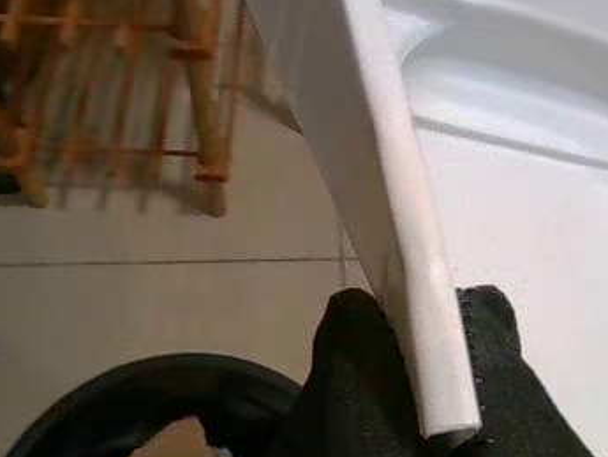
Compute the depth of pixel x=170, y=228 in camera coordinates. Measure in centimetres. approx. 78.8 centimetres
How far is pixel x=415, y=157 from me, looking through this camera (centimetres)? approx. 7.6 centimetres
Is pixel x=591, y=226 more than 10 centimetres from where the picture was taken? yes
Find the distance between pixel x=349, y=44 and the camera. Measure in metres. approx. 0.086 metres
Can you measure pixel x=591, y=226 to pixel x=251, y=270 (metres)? approx. 0.612 metres
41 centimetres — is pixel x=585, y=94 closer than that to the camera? yes
